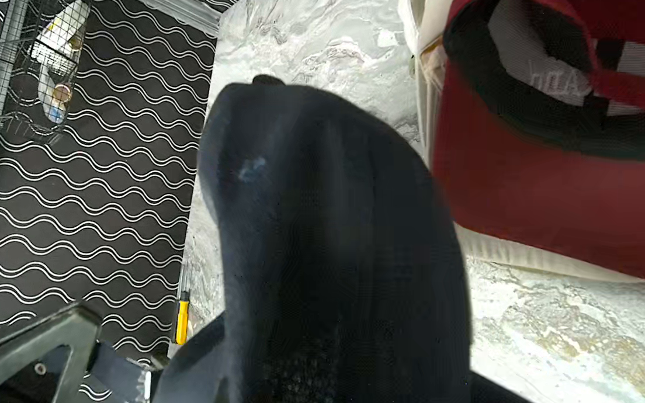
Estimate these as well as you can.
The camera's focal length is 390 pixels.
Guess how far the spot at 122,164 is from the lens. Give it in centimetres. 75.8
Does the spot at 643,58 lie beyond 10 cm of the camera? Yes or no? Yes
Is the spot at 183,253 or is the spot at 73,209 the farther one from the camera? spot at 183,253
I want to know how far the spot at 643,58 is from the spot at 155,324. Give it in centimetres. 81.8
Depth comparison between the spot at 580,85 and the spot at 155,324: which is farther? spot at 155,324
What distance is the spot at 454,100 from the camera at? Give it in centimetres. 26.0
